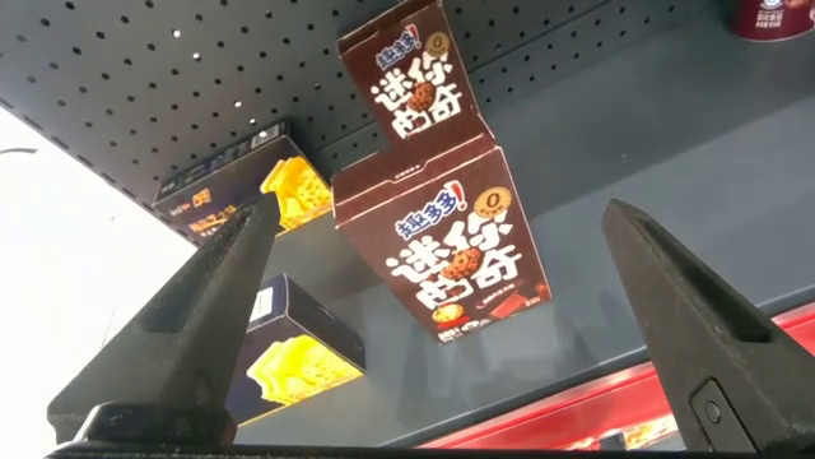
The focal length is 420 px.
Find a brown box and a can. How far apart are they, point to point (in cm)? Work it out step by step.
Brown box: pixel (428, 212), depth ≈ 21.3 cm
Can: pixel (768, 19), depth ≈ 35.7 cm
Difference in the image plane ≈ 34.4 cm
Depth difference = 35.7 - 21.3 = 14.4 cm
Total distance = √(difference in the image plane² + depth difference²) = √(34.4² + 14.4²) = 37.3 cm
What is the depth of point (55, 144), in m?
0.403
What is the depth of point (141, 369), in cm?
7.0
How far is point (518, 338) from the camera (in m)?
0.299
